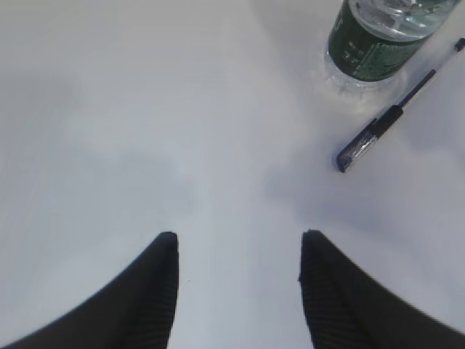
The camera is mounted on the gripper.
Determine the axial distance between the fingertips and the pen at (397, 117).
Answer: 7.0 inches
How far should the hand move laterally to line up with the pen at (397, 117)?
Answer: Right by 5.0 inches
